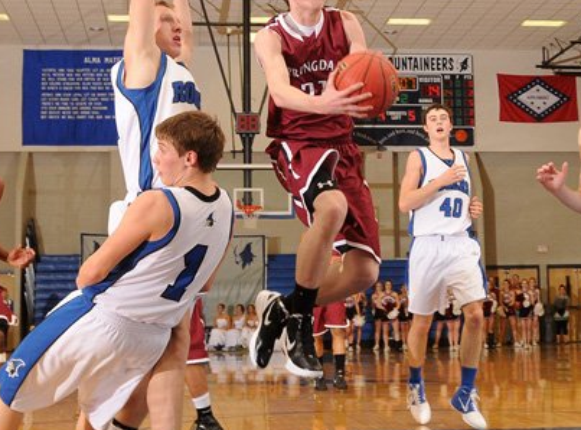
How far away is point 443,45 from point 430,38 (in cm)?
65

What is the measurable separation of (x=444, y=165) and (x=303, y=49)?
8.53 feet

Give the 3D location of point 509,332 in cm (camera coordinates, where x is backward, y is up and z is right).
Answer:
(-1962, -259, 482)

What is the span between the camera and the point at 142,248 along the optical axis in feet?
10.9

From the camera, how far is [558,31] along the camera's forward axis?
61.0 ft

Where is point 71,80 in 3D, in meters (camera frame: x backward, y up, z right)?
(-18.55, 2.80, -4.55)

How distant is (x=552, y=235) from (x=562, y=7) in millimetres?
5821

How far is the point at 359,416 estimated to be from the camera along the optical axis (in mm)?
6531

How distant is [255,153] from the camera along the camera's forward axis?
63.9 ft

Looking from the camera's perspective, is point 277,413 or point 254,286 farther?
point 254,286

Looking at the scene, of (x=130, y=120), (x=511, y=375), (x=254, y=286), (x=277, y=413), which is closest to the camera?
(x=130, y=120)

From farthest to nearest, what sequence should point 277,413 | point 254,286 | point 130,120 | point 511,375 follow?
1. point 254,286
2. point 511,375
3. point 277,413
4. point 130,120

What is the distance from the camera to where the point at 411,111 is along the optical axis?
60.4 ft

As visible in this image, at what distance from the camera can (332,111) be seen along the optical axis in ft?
11.5

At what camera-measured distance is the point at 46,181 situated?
19304mm

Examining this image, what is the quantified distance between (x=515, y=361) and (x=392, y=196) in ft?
23.7

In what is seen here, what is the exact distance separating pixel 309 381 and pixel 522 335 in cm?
1012

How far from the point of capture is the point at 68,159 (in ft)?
63.4

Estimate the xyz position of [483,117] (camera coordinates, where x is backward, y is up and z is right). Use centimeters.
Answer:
(-1991, 217, 431)

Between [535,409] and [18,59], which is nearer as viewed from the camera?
[535,409]

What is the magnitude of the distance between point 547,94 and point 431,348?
21.5 feet

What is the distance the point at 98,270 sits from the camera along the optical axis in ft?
10.7

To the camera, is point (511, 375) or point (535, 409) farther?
point (511, 375)
